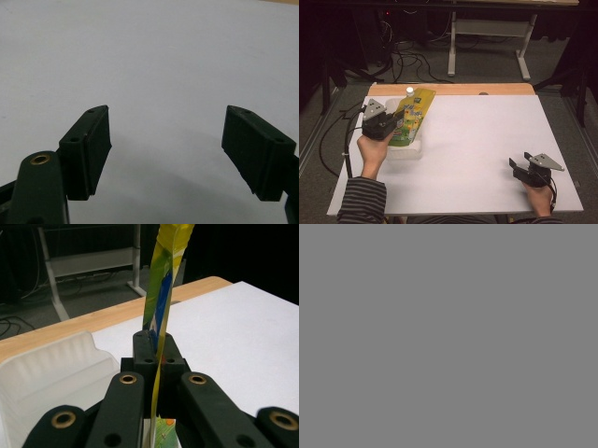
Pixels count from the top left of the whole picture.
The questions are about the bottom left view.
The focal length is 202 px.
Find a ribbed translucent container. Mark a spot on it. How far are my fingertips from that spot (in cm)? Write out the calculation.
Where the fingertips would meet: pixel (148, 347), depth: about 11.2 cm
Ribbed translucent container: pixel (50, 372), depth: about 27.2 cm
Forward = object depth - fingertip depth = 27.2 - 11.2 = 16.0 cm
Right of the fingertips: about -12.0 cm
Down from the fingertips: about 4.3 cm
Total distance = sqrt(forward^2 + right^2 + down^2) = sqrt(16.0^2 + (-12.0)^2 + 4.3^2) = 20.5 cm
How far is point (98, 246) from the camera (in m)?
1.622
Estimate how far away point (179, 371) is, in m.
0.078
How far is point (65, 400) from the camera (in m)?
0.230
